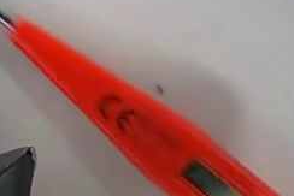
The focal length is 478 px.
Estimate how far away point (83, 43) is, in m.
0.110
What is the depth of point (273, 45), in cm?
11.7
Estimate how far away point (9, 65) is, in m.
0.109
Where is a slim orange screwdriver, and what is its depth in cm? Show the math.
Position in the image: (171, 172)
Opposite edges: (131, 161), (172, 110)
Size in pixels = sqrt((172 - 131)^2 + (161 - 110)^2) = 65 px
Physical size ≈ 1.5 cm
Depth = focal length * physical size / size in pixels = 478 * 1.5 / 65 = 11.0 cm
